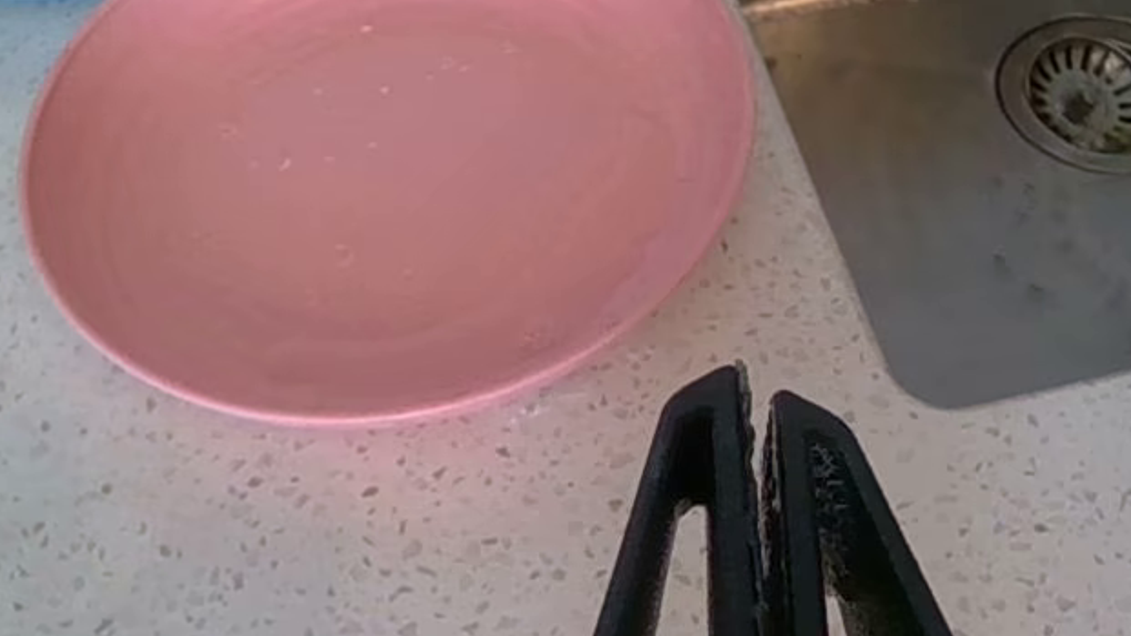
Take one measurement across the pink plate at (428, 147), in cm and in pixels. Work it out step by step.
True size ≈ 20.6 cm
Opposite edges: (25, 164), (751, 135)
Apparent size = √((751 - 25)² + (164 - 135)²) = 727 px
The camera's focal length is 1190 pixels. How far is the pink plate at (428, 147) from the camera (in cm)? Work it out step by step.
Depth = focal length · true size / apparent size = 1190 · 20.6 / 727 = 33.7 cm
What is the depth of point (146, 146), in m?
0.357
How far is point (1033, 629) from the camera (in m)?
0.278
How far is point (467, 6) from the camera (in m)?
0.392
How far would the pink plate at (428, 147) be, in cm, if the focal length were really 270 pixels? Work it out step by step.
Depth = focal length · true size / apparent size = 270 · 20.6 / 727 = 7.7 cm
